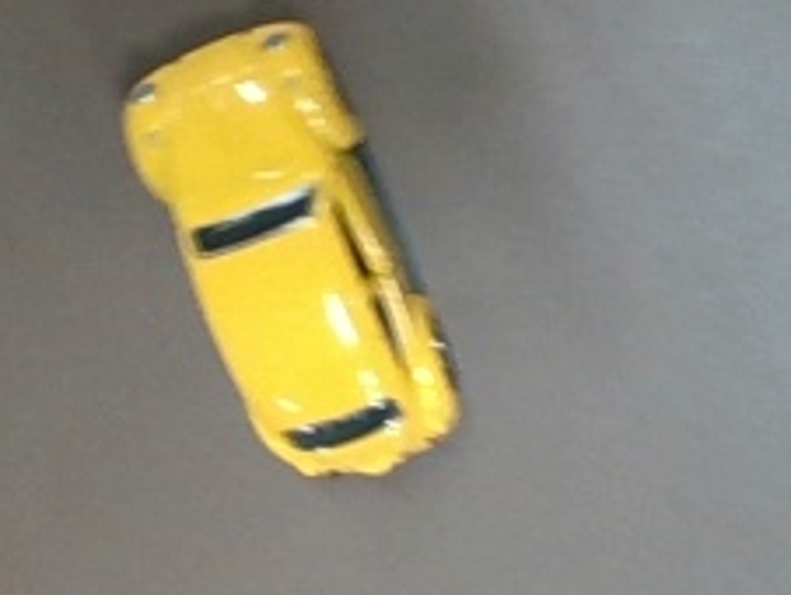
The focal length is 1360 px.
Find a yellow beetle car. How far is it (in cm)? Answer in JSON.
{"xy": [246, 145], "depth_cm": 28.1}
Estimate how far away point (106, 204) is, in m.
0.322
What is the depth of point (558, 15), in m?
0.297
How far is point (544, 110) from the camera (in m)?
0.302
